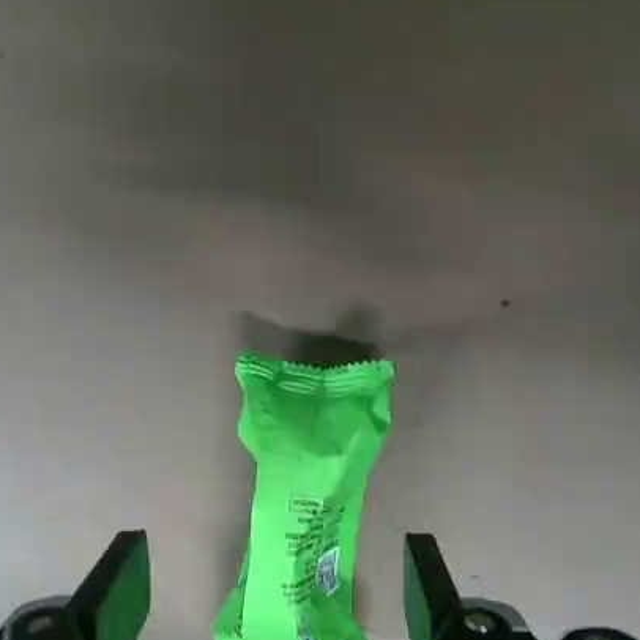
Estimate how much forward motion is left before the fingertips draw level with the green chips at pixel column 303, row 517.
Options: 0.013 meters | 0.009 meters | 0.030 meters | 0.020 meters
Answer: 0.030 meters
